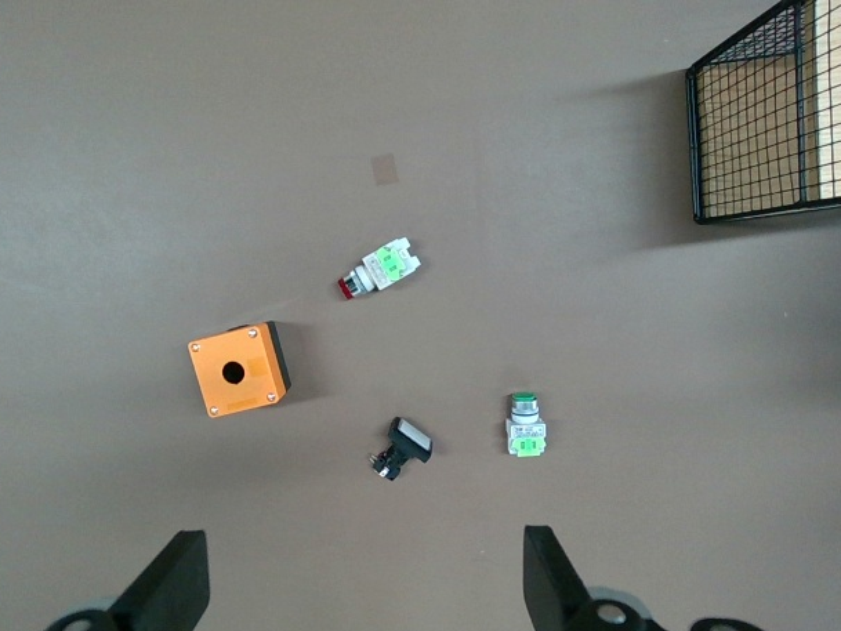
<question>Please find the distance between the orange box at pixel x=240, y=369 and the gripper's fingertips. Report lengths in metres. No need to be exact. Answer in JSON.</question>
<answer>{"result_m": 0.39}</answer>
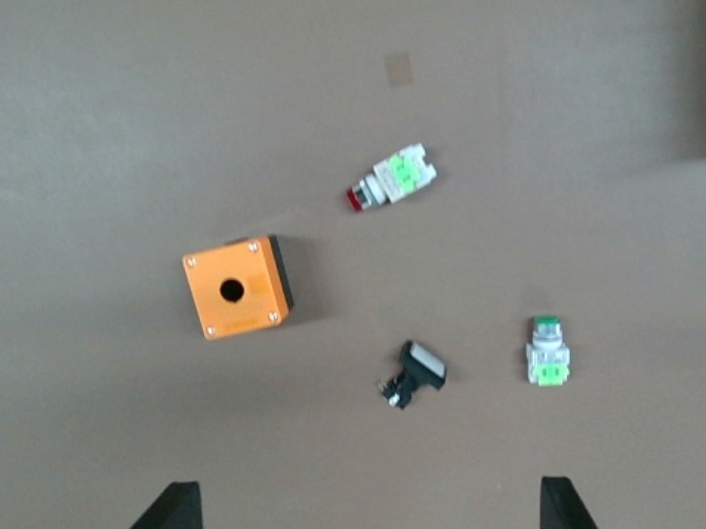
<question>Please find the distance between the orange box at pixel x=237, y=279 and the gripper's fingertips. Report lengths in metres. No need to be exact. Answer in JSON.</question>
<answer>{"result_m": 0.37}</answer>
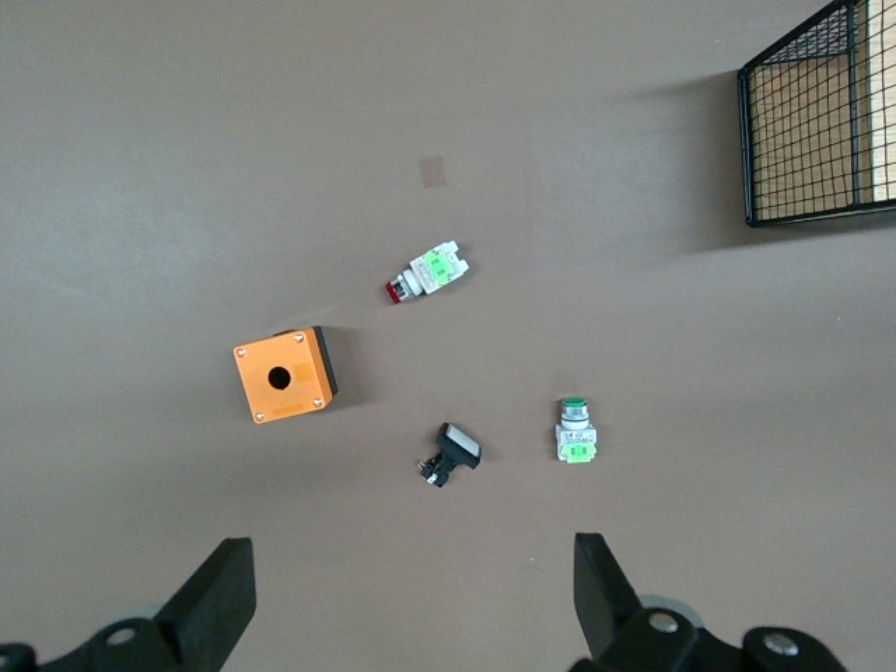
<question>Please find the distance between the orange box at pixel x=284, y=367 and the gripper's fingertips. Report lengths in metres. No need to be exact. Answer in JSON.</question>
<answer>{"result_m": 0.38}</answer>
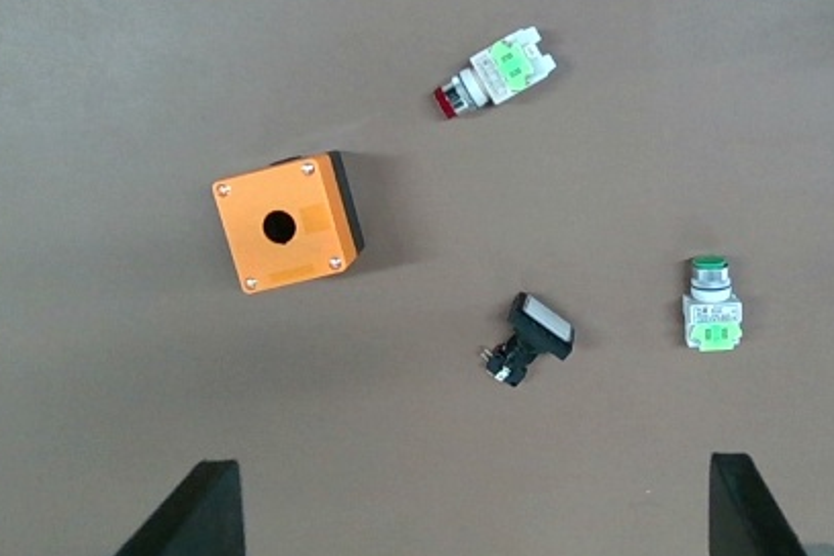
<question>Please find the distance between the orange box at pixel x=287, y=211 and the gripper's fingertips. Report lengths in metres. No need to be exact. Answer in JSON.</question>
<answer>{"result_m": 0.38}</answer>
